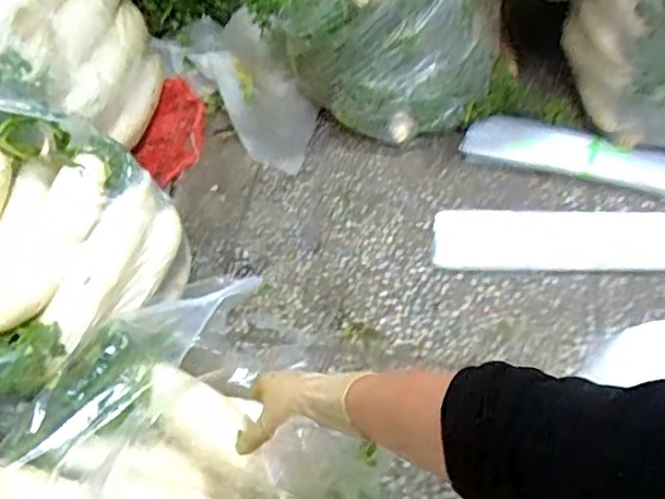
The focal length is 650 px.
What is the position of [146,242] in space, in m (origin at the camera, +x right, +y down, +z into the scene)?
(-0.235, -0.009, 0.838)

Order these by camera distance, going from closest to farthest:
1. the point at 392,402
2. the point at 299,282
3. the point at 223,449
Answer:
1. the point at 392,402
2. the point at 223,449
3. the point at 299,282

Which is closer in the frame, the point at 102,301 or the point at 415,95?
the point at 102,301

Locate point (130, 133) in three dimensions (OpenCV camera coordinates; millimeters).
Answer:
(-321, -185, 1048)

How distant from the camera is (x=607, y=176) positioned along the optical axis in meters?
1.054

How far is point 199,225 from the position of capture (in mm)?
1125

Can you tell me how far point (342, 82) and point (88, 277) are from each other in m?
0.549

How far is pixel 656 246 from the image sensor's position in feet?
3.169

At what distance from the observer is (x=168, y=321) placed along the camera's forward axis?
0.741 metres

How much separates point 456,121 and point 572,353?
1.474 feet

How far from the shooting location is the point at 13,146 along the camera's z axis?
827mm

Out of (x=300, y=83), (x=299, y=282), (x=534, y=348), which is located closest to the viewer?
(x=534, y=348)

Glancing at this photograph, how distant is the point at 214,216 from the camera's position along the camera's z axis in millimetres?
1139

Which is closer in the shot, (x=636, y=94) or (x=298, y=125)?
(x=636, y=94)

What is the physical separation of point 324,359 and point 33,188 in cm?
45.2

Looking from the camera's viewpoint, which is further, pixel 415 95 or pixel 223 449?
pixel 415 95

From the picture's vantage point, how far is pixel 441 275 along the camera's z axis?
3.303 ft

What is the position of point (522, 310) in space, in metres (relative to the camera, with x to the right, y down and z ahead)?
(0.287, 0.092, 0.964)

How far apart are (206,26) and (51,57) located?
441 mm

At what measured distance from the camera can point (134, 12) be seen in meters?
1.173

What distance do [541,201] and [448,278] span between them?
0.239 meters

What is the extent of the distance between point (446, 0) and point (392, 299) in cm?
49.5

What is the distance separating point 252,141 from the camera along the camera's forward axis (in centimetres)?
120.5
